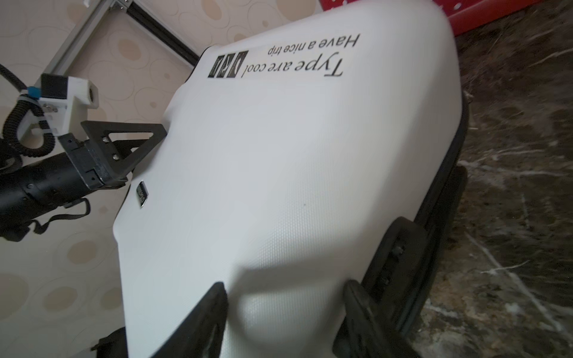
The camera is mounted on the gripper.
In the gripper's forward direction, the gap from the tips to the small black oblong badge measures 6 inches.
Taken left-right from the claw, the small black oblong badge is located 7 inches left.
